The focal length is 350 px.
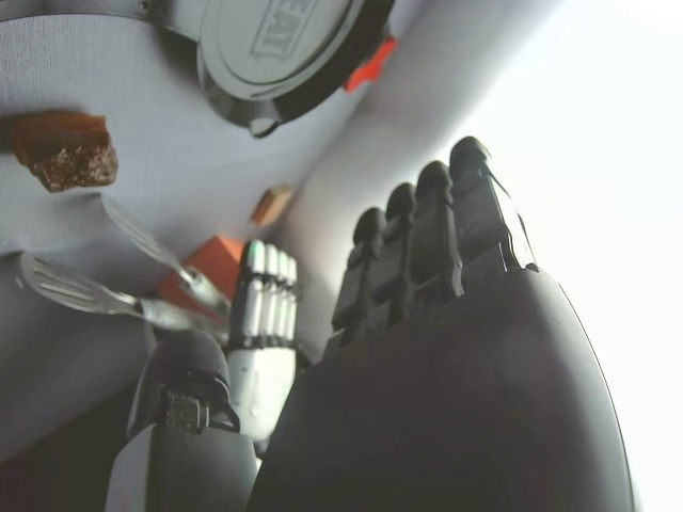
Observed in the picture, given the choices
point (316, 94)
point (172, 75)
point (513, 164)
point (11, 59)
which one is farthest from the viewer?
point (513, 164)

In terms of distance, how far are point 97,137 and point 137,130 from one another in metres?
0.06

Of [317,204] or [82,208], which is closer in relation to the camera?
[82,208]

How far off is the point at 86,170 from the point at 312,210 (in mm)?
345

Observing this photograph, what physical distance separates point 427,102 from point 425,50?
0.05 metres

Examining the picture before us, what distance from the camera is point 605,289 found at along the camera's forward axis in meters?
0.42

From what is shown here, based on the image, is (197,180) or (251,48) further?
(197,180)

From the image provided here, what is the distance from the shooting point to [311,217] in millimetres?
513

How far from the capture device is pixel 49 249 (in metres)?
0.25

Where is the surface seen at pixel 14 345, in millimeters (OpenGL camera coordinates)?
(-331, -69, -323)

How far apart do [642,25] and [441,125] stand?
7.33 inches

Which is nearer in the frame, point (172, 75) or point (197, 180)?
point (172, 75)

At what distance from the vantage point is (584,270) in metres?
0.41

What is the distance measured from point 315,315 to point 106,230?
1.196 ft

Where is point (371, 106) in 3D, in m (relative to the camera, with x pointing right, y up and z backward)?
(0.007, 0.190, -0.401)

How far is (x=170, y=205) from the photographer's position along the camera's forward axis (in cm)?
31.2

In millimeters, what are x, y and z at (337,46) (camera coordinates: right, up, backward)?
(-22, 178, -277)

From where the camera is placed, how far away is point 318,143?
1.349 feet

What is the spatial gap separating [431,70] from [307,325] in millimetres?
439

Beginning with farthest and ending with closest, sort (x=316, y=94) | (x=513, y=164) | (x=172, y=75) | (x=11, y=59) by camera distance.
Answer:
(x=513, y=164), (x=316, y=94), (x=172, y=75), (x=11, y=59)

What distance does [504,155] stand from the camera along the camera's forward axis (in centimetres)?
38.3

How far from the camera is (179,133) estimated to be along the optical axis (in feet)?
0.81

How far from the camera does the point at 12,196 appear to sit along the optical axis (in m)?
0.20
